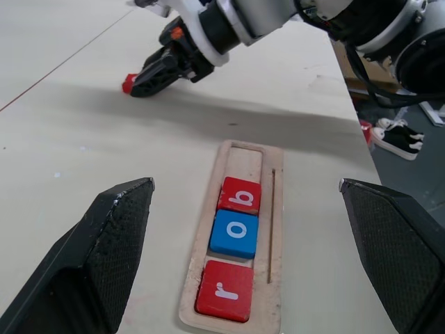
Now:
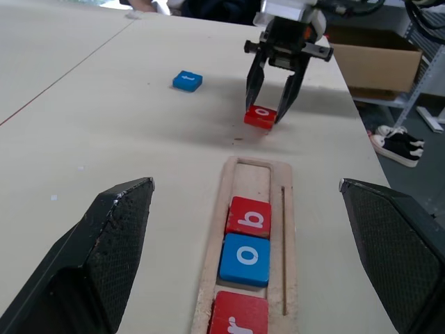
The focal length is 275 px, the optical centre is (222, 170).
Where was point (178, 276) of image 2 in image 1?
[171, 247]
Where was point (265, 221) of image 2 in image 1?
[255, 200]
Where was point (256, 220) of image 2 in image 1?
[247, 198]
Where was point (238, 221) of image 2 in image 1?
[229, 199]
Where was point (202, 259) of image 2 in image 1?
[195, 233]
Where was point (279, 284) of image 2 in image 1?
[265, 256]
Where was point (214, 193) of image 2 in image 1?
[208, 173]
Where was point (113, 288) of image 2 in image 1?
on the gripper
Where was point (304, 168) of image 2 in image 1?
[295, 152]
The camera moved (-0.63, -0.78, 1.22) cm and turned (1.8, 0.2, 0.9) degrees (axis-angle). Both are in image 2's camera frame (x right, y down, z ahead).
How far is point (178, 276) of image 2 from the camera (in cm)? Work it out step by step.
Same point in image 1: (171, 247)
Lens distortion: small
Corrected for the turn = (171, 247) rotated by (-1.8, -0.2, -0.9) degrees = (171, 257)
Parallax in y = 257 − 276 = -19 px
Pixels from centre = 257 − 170 = 87 px
Depth = (focal length × move down − pixels from centre × move ahead) / parallax = (275 × (-0.78) − 87 × 1.22) / (-19) = (-214.5 − 106.14) / (-19) = -320.64 / (-19) = 16.9 cm
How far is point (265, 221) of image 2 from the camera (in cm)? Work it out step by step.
Same point in image 1: (255, 200)
Lens distortion: small
Corrected for the turn = (255, 200) rotated by (-1.8, -0.2, -0.9) degrees = (255, 208)
Parallax in y = 208 − 221 = -13 px
Pixels from centre = 208 − 170 = 38 px
Depth = (focal length × move down − pixels from centre × move ahead) / parallax = (275 × (-0.78) − 38 × 1.22) / (-13) = (-214.5 − 46.36) / (-13) = -260.86 / (-13) = 20.1 cm
